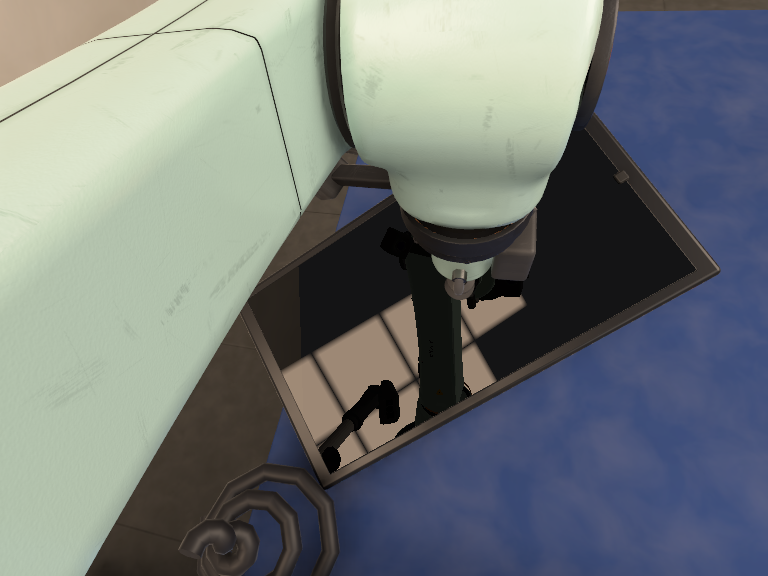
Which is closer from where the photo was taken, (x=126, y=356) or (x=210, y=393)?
(x=126, y=356)

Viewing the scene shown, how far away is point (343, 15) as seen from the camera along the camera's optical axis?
0.123 m

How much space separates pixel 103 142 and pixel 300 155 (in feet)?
0.220

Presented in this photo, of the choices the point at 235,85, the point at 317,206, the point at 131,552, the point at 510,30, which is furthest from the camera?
the point at 317,206

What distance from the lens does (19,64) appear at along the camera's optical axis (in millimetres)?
1286

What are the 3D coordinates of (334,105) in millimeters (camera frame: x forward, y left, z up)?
(144, 17, 61)

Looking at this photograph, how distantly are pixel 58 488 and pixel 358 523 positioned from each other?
32.9 cm

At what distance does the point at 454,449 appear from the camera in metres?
0.360

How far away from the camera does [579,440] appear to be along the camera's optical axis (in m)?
0.351

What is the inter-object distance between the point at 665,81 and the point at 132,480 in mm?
647

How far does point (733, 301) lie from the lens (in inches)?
15.17

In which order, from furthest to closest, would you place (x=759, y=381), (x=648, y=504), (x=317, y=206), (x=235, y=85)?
(x=317, y=206) > (x=759, y=381) > (x=648, y=504) > (x=235, y=85)

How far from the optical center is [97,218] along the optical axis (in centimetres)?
6.2

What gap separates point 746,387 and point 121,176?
0.455 meters

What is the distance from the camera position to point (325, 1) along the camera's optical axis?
13.2 centimetres

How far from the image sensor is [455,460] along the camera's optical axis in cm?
35.6

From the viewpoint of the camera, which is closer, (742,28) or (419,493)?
(419,493)

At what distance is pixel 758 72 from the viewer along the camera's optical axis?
1.646 ft

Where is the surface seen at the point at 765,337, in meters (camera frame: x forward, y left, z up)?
(0.368, -0.328, -0.043)

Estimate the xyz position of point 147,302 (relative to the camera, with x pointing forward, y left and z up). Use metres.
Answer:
(0.073, 0.040, -0.002)

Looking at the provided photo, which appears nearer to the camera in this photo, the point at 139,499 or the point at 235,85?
the point at 235,85

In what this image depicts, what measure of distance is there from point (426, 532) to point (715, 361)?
0.925ft

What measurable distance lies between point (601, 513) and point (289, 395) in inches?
10.21
